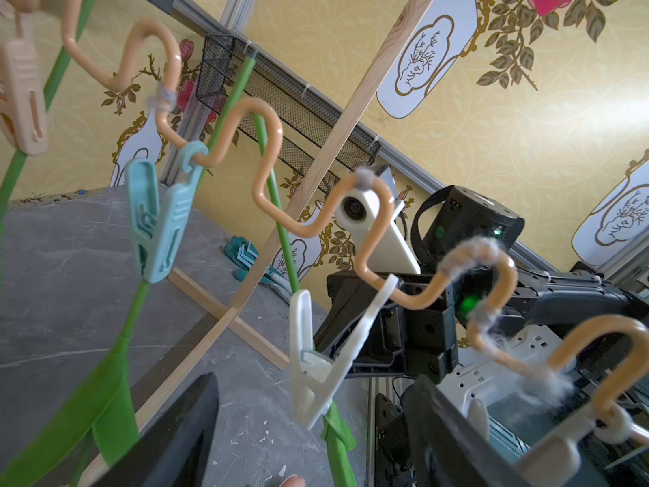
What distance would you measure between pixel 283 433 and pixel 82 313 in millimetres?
333

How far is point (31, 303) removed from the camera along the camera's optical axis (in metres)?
0.331

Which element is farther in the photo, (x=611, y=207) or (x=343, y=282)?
(x=611, y=207)

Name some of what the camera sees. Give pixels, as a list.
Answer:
- white pin (320,363)

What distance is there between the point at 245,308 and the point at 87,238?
1.006 ft

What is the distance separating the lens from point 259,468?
0.362 meters

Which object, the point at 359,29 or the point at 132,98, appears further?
the point at 359,29

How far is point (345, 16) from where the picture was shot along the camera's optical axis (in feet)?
2.011

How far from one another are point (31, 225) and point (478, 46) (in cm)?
89.9

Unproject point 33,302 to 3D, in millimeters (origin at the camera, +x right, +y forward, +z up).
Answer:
(-381, 333, -73)

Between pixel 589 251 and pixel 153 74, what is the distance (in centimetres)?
104.5

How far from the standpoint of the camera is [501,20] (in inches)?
22.59

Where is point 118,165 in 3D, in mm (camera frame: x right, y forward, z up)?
(-477, 594, 170)

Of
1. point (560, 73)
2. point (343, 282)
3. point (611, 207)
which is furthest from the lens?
point (611, 207)

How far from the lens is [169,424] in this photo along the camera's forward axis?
2.66 inches

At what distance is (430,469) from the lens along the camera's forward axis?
3.29 inches

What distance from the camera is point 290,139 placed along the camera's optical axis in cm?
69.2

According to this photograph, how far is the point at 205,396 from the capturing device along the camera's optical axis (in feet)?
0.274
